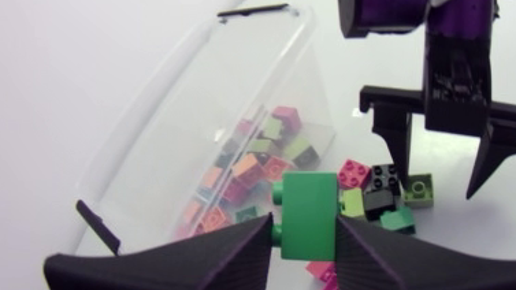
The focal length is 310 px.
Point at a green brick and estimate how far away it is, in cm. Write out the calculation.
Location: (307, 190)
Edge pixels: (305, 173), (305, 259)
Span in pixels = 259 - 173 = 86 px
True span ≈ 2.9 cm
Depth = focal length × true span / span in pixels = 310 × 2.9 / 86 = 10.5 cm
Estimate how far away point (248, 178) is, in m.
0.271
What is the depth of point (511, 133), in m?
0.216
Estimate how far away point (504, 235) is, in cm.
25.7
